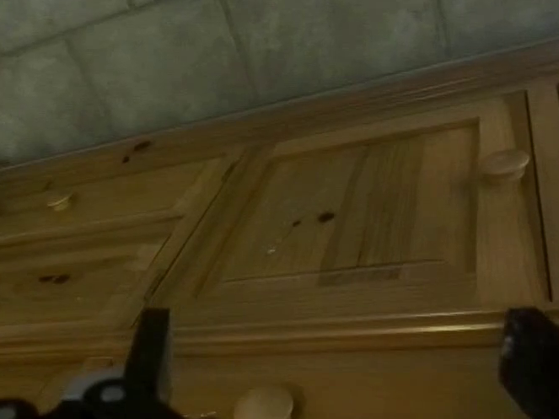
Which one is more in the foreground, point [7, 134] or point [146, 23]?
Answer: Point [146, 23].
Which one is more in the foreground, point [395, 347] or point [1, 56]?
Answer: Point [395, 347].
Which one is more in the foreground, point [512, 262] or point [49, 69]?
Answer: Point [512, 262].
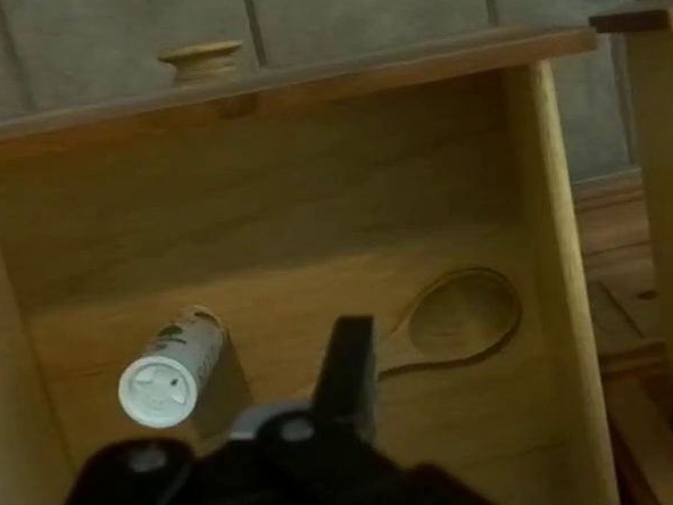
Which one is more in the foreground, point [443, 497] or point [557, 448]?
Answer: Point [443, 497].
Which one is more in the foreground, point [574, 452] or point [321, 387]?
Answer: Point [321, 387].
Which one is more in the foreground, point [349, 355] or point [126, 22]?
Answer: Point [349, 355].
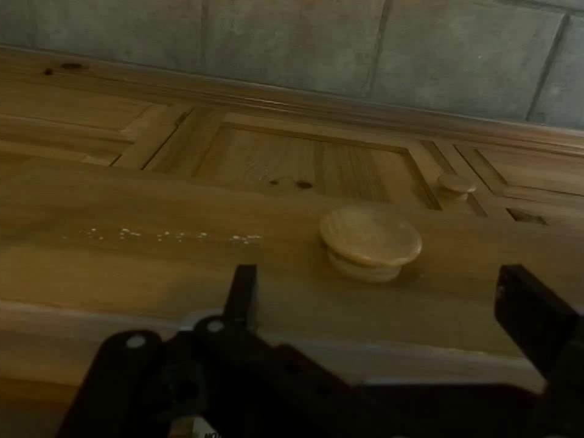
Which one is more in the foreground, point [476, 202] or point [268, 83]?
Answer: Point [476, 202].
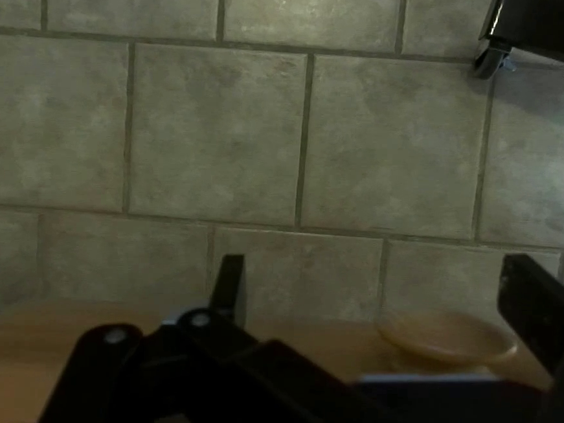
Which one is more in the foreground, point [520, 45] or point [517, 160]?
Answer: Point [520, 45].
